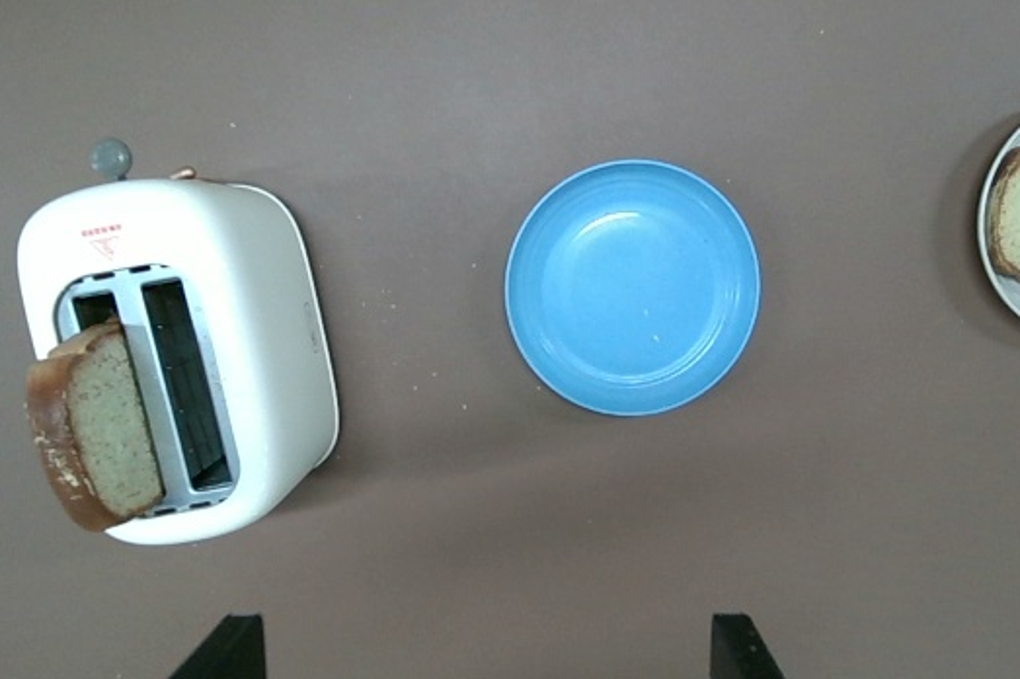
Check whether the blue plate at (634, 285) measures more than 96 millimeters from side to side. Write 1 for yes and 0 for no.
1
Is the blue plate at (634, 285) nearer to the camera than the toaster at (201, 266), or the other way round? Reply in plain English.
The toaster, I think.
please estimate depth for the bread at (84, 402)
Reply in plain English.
400 millimeters.
